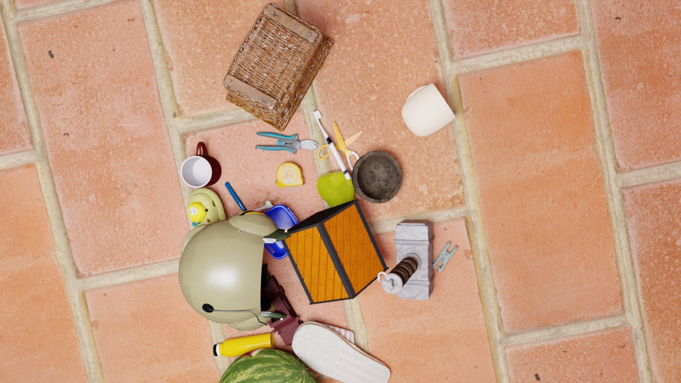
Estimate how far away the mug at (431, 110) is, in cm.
111.3
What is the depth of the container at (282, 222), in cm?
115.8
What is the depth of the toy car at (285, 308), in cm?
117.0
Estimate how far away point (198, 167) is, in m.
1.103
